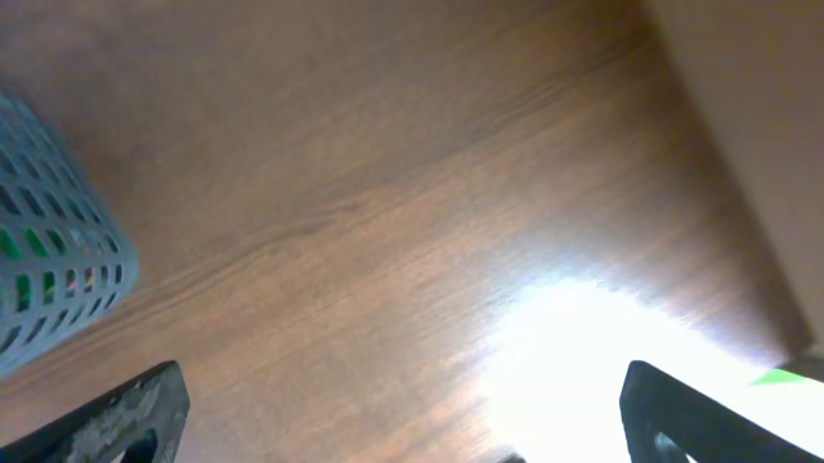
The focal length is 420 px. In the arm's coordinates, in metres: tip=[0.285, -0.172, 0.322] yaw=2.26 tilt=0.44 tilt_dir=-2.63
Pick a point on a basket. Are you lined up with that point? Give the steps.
Basket: at (67, 251)
Where the gripper would land: (383, 266)
Offset right in the picture ≈ -0.229 m
Offset up in the picture ≈ 0.020 m
Picture right, in the arm's axes = (cos(yaw), sin(yaw)) = (cos(2.26), sin(2.26)) = (-0.636, 0.772)
Picture up, in the arm's axes = (-sin(yaw), cos(yaw)) = (-0.772, -0.636)
Move = offset right * picture right + offset up * picture up = -0.229 * (-0.636, 0.772) + 0.020 * (-0.772, -0.636) = (0.130, -0.190) m
New position = tip + move = (0.285, -0.172) + (0.130, -0.190) = (0.415, -0.362) m
Length of the move = sqrt(0.130^2 + (-0.190)^2) = 0.230 m
Lined up (within 0.02 m)? 0.230 >= 0.02, so no
